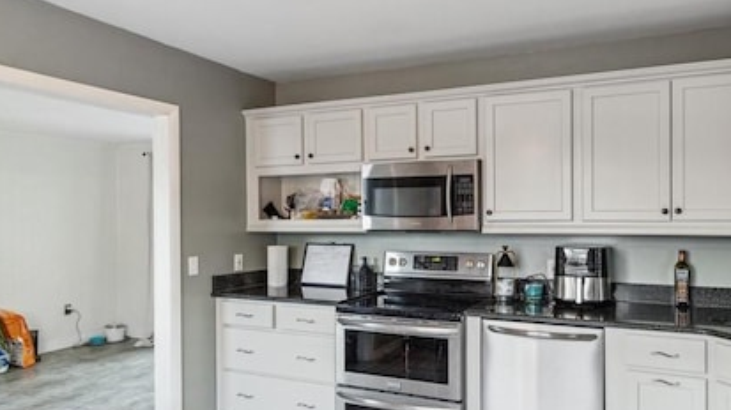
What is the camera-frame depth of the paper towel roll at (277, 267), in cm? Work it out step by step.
Opposite edges: (278, 244), (277, 289)
True size across the view: about 32.3 cm
Apparent size = sqrt((278 - 277)^2 + (289 - 244)^2) = 45 px
Focal length: about 540 px
Distance from the camera = focal length * true size / apparent size = 540 * 32.3 / 45 = 387.6 cm
